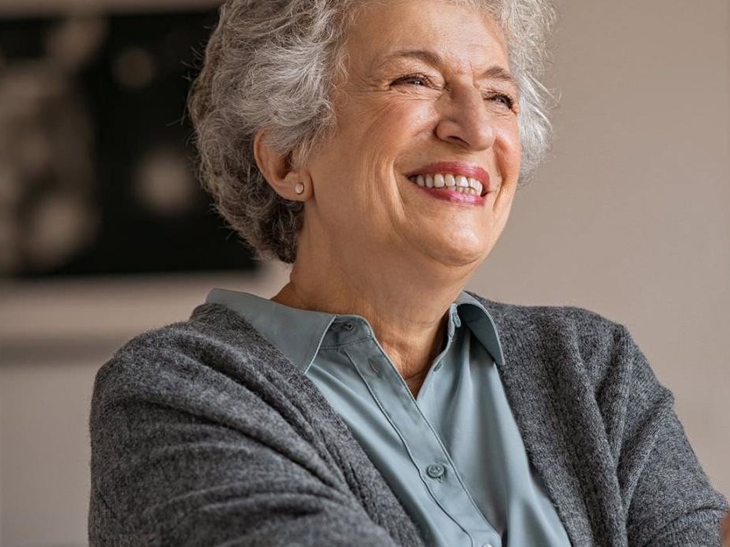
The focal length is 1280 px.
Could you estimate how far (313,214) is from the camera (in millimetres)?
1444

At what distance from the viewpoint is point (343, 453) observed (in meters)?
1.18

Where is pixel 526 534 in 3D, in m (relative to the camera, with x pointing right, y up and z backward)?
(0.16, -0.25, -1.23)

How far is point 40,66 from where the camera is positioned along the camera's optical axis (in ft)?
13.2

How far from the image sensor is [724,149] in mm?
3537

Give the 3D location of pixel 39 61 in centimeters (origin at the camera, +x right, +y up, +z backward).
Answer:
(-101, 66, -403)

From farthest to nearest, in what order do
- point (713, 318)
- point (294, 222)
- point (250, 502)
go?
point (713, 318)
point (294, 222)
point (250, 502)

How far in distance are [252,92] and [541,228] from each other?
7.25ft

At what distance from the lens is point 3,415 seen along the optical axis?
3.99 metres

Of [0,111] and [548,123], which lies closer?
[548,123]

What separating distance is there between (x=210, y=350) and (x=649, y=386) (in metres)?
0.50

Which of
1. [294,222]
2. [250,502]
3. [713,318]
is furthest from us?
[713,318]

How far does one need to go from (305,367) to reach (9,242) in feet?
9.74

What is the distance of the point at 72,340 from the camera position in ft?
12.9

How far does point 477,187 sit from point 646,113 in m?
2.33

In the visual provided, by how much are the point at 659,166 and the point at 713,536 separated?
2.36m

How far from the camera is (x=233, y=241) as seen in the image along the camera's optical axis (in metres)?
3.91

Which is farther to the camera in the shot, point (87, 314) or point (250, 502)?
point (87, 314)

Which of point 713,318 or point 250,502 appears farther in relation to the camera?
point 713,318

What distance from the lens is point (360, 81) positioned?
138 centimetres

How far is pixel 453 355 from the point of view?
4.66ft

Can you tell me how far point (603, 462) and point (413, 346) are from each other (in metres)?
0.25

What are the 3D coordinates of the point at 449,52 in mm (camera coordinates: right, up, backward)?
(91, 238, -1372)
